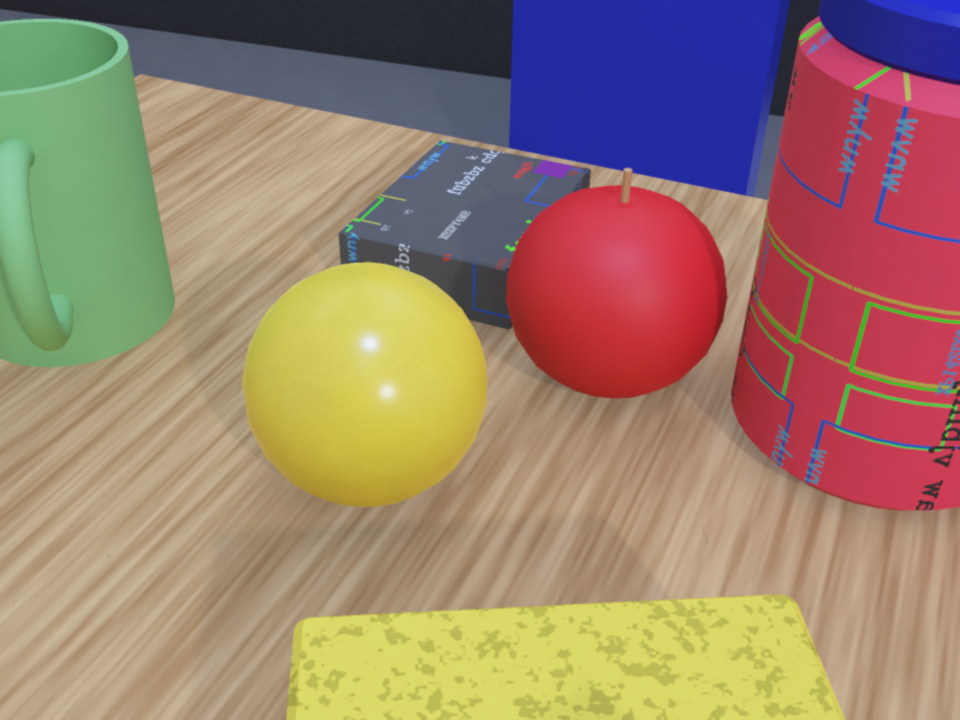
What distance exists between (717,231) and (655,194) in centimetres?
11.9

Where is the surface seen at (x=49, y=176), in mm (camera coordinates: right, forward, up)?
(-128, 313, 55)

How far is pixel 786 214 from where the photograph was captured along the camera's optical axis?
10.89 inches

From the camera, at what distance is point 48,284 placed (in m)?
0.332

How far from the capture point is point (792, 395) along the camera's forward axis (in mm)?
292

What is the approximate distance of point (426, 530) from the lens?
0.954 feet

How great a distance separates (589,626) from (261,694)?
0.084 metres

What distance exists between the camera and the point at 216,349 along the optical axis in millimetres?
360

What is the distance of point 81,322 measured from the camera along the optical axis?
343mm

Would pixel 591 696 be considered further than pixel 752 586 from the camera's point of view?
No

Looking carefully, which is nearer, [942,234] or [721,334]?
[942,234]

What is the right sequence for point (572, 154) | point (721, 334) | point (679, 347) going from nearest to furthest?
point (679, 347)
point (721, 334)
point (572, 154)

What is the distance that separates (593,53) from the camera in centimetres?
187.9

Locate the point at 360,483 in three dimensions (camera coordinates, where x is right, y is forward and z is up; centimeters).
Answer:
(-3.0, 26.7, -3.1)

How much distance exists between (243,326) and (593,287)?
136mm

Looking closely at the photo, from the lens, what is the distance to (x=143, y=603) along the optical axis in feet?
0.881

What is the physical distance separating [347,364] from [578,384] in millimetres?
90
